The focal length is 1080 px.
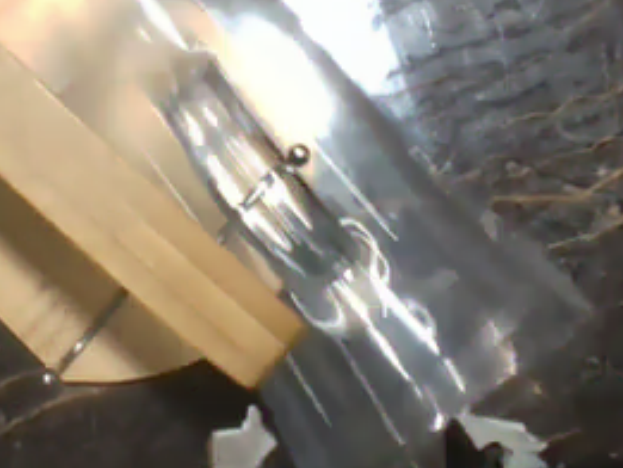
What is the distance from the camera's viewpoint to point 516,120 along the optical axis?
1.448 feet

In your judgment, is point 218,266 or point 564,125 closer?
point 218,266

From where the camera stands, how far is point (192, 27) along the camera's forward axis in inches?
17.12

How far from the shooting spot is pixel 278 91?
0.436m

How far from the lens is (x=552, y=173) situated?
441mm

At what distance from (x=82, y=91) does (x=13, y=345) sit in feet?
0.352

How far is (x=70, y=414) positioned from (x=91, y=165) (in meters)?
0.236

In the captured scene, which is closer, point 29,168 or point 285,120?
point 29,168

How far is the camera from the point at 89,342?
42.9 centimetres

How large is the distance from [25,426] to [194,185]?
0.120 m

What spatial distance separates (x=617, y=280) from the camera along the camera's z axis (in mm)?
441

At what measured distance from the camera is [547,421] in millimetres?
439

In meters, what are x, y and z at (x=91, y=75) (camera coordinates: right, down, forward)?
(-0.089, -0.064, 0.430)

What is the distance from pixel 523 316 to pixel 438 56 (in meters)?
0.108

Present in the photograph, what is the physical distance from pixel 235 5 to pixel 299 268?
0.361ft

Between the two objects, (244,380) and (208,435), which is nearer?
(244,380)

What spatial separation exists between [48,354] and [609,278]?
224 mm

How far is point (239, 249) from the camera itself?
17.00 inches

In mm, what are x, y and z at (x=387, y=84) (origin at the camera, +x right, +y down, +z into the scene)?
(30, -60, 440)

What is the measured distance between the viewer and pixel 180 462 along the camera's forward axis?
0.433m

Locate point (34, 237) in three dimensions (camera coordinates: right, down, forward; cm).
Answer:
(-11.1, 0.2, 42.7)
